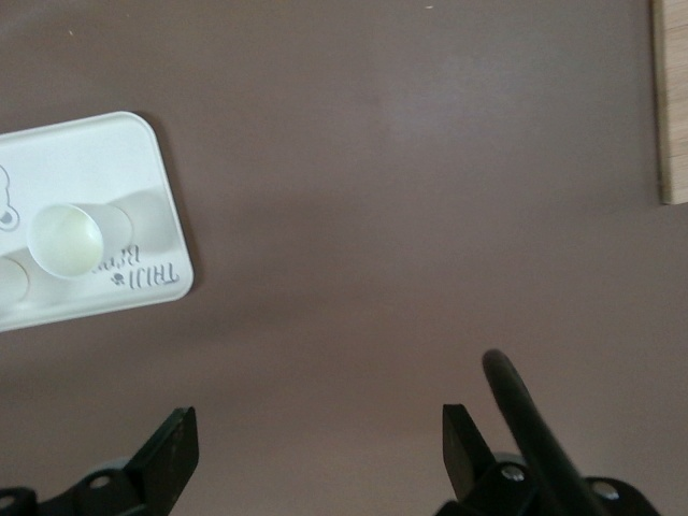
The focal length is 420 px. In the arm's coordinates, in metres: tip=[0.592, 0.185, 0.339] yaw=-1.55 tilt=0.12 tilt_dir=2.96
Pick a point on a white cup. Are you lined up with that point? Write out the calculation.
White cup: pixel (72, 237)
Spot straight below the gripper: (341, 244)
Offset right in the picture ~ -0.278 m
Offset up in the picture ~ 0.022 m
Picture right, in the arm's axes = (cos(yaw), sin(yaw)) = (cos(-1.55), sin(-1.55)) = (0.021, -1.000)
Picture up, in the arm's axes = (-sin(yaw), cos(yaw)) = (1.000, 0.021)
Move = offset right * picture right + offset up * picture up = -0.278 * (0.021, -1.000) + 0.022 * (1.000, 0.021) = (0.016, 0.278) m
Target = tip + move = (0.592, 0.185) + (0.016, 0.278) = (0.608, 0.463) m
Distance to move = sqrt(0.016**2 + 0.278**2) = 0.278 m
Lined up (within 0.02 m)? 0.278 >= 0.02, so no
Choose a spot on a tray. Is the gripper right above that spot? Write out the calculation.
Tray: pixel (97, 160)
Spot straight below the gripper: (341, 244)
Offset right in the picture ~ -0.277 m
Offset up in the picture ~ 0.099 m
Picture right, in the arm's axes = (cos(yaw), sin(yaw)) = (cos(-1.55), sin(-1.55)) = (0.021, -1.000)
Picture up, in the arm's axes = (-sin(yaw), cos(yaw)) = (1.000, 0.021)
Move = offset right * picture right + offset up * picture up = -0.277 * (0.021, -1.000) + 0.099 * (1.000, 0.021) = (0.093, 0.279) m
Target = tip + move = (0.592, 0.185) + (0.093, 0.279) = (0.685, 0.464) m
Distance to move = sqrt(0.093**2 + 0.279**2) = 0.294 m
Lined up (within 0.02 m)? 0.294 >= 0.02, so no
